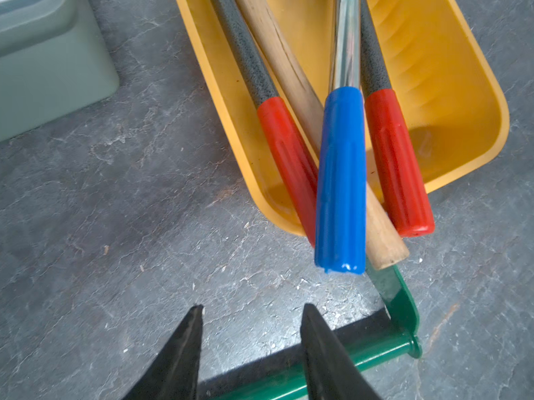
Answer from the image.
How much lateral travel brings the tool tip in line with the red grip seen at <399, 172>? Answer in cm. Right 10.7 cm
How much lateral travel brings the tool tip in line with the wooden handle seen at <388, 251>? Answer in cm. Right 8.9 cm
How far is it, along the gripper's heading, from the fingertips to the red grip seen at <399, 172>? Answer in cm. About 9.0 cm
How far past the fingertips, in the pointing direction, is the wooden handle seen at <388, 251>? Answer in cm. About 5.3 cm
